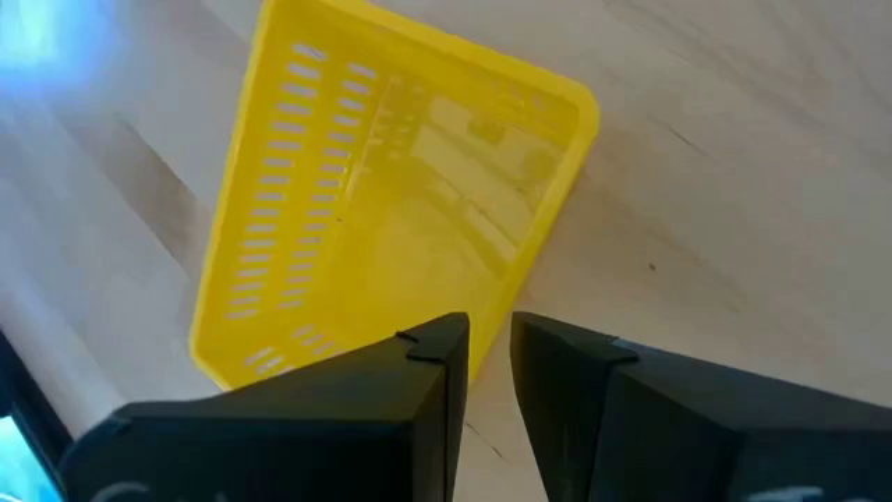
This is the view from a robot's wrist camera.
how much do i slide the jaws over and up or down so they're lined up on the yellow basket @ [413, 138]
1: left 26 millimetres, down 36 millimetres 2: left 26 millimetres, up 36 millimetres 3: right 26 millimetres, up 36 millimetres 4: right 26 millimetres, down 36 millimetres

2

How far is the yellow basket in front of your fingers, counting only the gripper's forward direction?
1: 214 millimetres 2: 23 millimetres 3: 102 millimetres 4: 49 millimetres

3

